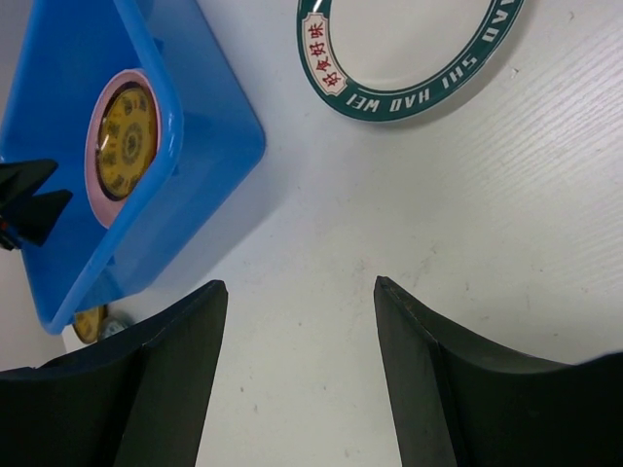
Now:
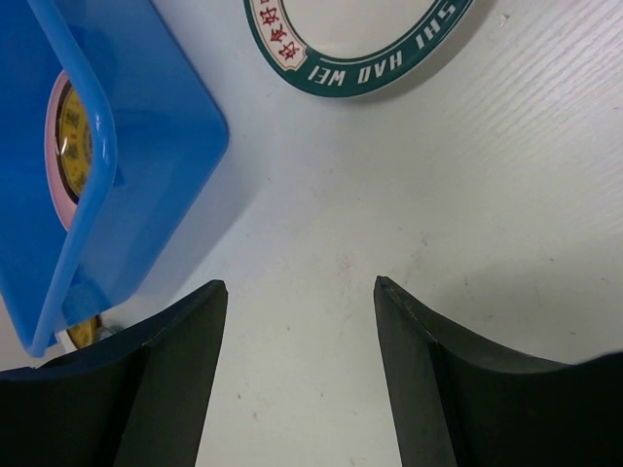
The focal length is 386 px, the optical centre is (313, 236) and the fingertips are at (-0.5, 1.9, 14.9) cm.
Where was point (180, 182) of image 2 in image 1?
[217, 182]
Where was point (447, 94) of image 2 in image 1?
[464, 127]
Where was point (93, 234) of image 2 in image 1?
[137, 223]
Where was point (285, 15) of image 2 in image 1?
[331, 49]
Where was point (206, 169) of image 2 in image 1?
[240, 173]
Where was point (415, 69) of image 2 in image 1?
[439, 104]
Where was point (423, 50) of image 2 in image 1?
[448, 89]
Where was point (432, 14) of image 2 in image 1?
[457, 62]
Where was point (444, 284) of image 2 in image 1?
[448, 288]
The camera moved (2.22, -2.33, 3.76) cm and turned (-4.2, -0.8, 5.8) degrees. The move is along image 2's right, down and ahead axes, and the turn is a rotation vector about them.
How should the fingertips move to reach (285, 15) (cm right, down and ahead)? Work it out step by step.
Match in image 1: (331, 49)
Lens distortion: small
Without the rotation = (331, 49) rotated by (4.2, 0.8, -5.8) degrees = (316, 11)
Disparity in x = 316 - 285 = 31 px
Pixels from centre = 316 - 313 = 3 px
Depth = (focal length * move right - pixels from centre * move ahead) / disparity = (386 * 2.22 - 3 * 3.76) / 31 = (856.92 - 11.28) / 31 = 845.64 / 31 = 27.3 cm
Right of the camera ≈ -2.0 cm
Down from the camera ≈ -15.8 cm
Offset = (right, down, depth) - fingertips = (-2.0, -15.8, 27.3) - (-0.5, 1.9, 14.9) = (-1.5, -17.7, 12.4) cm
Between the fingers? no
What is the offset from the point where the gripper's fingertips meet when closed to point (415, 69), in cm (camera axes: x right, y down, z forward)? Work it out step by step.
Match in image 1: (439, 104)
Lens distortion: small
Without the rotation = (439, 104) rotated by (4.2, 0.8, -5.8) degrees = (433, 58)
Disparity in x = 433 - 415 = 18 px
Pixels from centre = 433 - 313 = 120 px
Depth = (focal length * move right - pixels from centre * move ahead) / disparity = (386 * 2.22 - 120 * 3.76) / 18 = (856.92 - 451.2) / 18 = 405.72 / 18 = 22.5 cm
Right of the camera = (x - centre x) * depth / focal length = (415 - 313) * 22.5 / 386 = 5.9 cm
Down from the camera = (y - centre y) * depth / focal length = (69 - 236) * 22.5 / 386 = -9.7 cm
Offset = (right, down, depth) - fingertips = (5.9, -9.7, 22.5) - (-0.5, 1.9, 14.9) = (6.4, -11.6, 7.6) cm
Between the fingers? no
